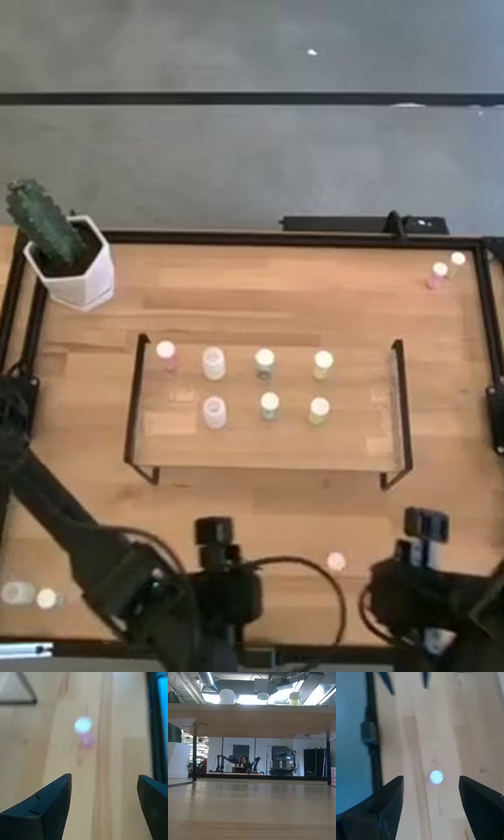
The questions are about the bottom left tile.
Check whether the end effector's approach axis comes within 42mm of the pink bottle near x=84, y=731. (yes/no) yes
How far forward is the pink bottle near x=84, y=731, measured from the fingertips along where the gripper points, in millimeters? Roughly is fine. about 164mm
